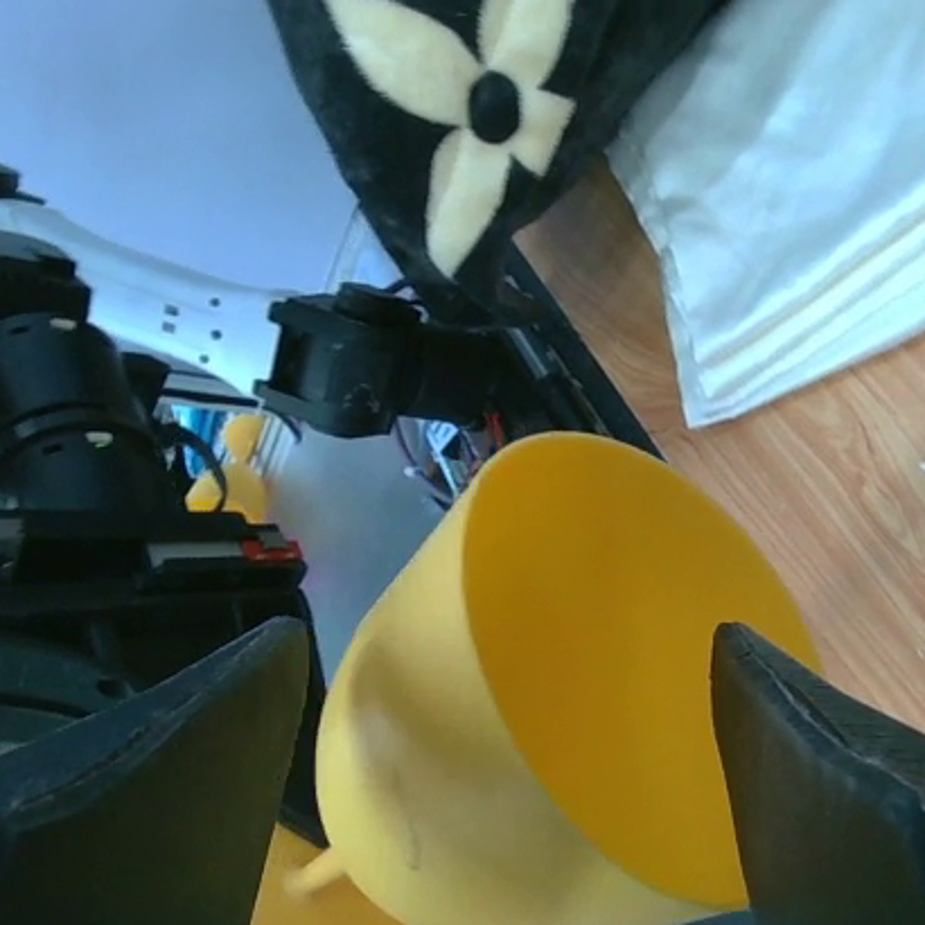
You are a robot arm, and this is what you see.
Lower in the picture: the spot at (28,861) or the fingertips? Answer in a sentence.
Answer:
The spot at (28,861) is lower in the picture.
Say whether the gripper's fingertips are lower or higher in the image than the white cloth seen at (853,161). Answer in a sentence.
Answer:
The gripper's fingertips are lower in the image.
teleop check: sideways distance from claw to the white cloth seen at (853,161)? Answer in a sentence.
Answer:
The lateral offset of the white cloth from the gripper fingertips is 0.14 meters right.
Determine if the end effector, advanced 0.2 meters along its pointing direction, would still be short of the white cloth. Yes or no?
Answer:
Yes.
